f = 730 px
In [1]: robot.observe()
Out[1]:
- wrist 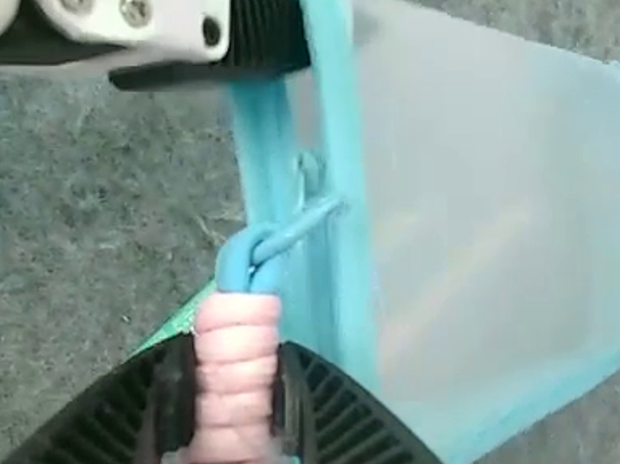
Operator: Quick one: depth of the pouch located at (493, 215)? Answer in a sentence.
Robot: The range from the camera to the pouch located at (493, 215) is 29.4 cm.
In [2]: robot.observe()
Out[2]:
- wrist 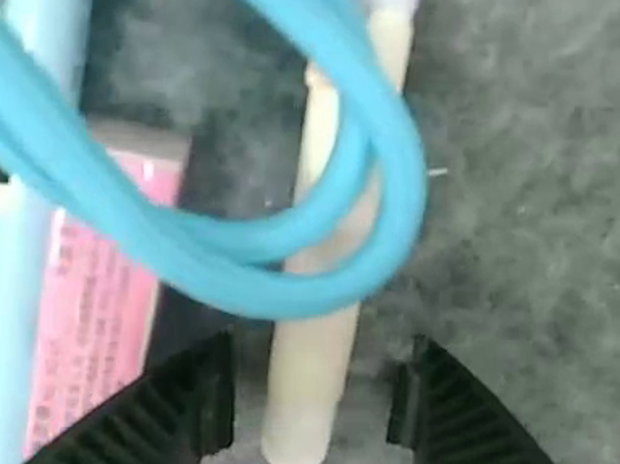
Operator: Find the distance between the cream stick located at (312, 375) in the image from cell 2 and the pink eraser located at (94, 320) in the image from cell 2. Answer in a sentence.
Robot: In the real scene, the cream stick located at (312, 375) in the image from cell 2 and the pink eraser located at (94, 320) in the image from cell 2 are separated by 3.7 cm, point to point.
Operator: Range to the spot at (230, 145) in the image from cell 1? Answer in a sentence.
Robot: The distance from the camera to the spot at (230, 145) in the image from cell 1 is 28.9 cm.
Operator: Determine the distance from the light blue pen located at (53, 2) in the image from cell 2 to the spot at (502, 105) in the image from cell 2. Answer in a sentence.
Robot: Taking depth into account, the light blue pen located at (53, 2) in the image from cell 2 and the spot at (502, 105) in the image from cell 2 are 6.6 cm apart.
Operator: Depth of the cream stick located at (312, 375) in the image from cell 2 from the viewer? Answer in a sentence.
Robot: The picture puts the cream stick located at (312, 375) in the image from cell 2 at a depth of 12.1 cm.
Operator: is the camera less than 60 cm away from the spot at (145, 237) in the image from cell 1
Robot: yes
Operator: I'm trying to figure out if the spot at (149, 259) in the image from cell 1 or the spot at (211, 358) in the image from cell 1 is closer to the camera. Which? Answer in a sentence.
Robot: Out of the spot at (149, 259) in the image from cell 1 and the spot at (211, 358) in the image from cell 1, closest to the camera is the spot at (211, 358) in the image from cell 1.
